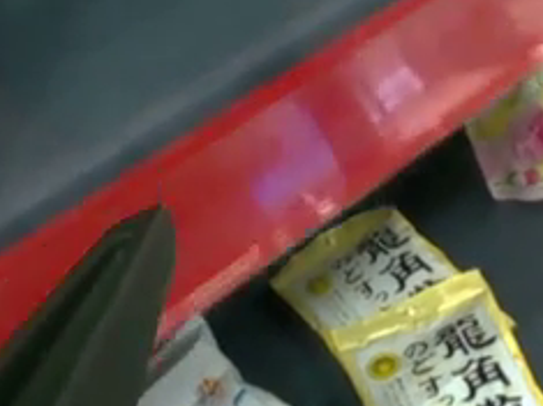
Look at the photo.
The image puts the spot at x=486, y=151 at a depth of 65.9 cm.
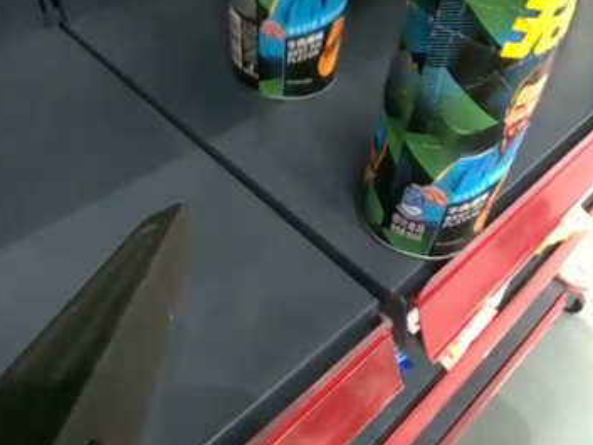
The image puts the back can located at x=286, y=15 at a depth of 31.4 cm.
